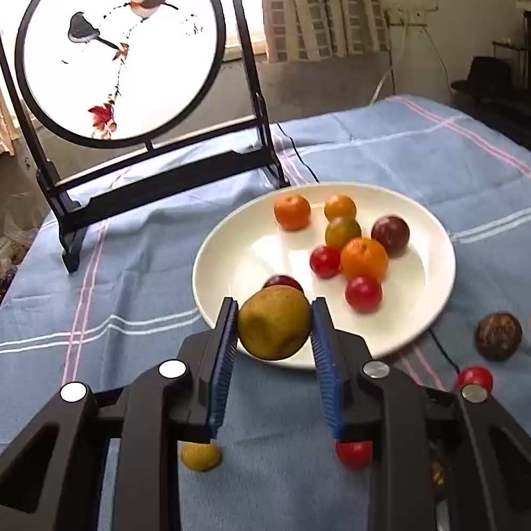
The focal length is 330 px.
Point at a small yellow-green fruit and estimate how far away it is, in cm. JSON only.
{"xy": [274, 321], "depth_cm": 10.6}
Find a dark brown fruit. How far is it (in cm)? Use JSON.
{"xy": [498, 336], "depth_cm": 20.6}
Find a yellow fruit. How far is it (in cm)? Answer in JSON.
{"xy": [200, 457], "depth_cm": 17.8}
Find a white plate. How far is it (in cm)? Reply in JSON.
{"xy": [434, 271], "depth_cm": 28.0}
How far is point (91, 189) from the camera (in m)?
0.605
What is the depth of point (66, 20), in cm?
30.2
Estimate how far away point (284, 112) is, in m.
1.163
